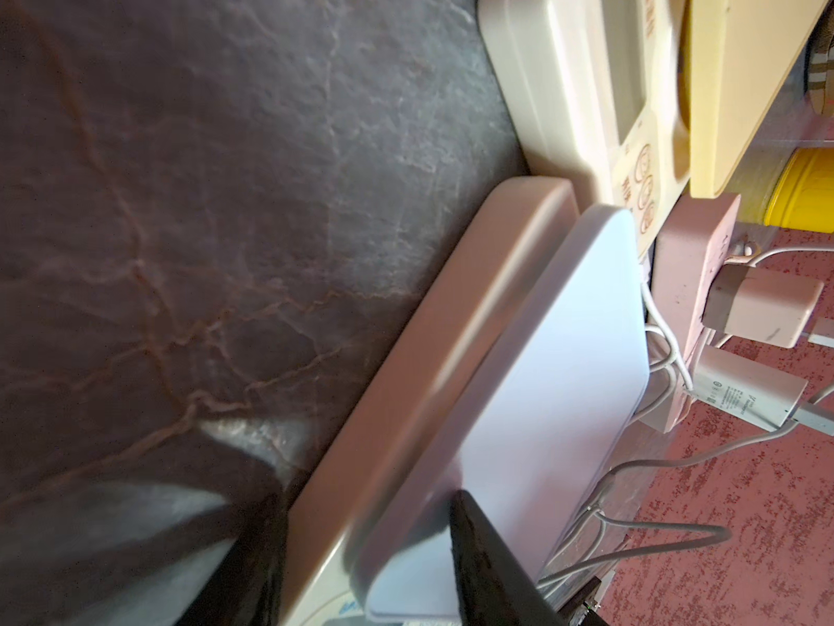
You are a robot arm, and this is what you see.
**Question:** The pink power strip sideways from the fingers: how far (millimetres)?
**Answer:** Taken left-right from the claw, the pink power strip is located 192 mm to the right.

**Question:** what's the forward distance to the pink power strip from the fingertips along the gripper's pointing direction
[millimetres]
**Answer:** To be level with the pink power strip, the gripper must still advance 139 mm.

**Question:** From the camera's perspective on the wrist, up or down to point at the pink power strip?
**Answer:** Seen from the hand camera, aiming at the pink power strip calls for a shift up.

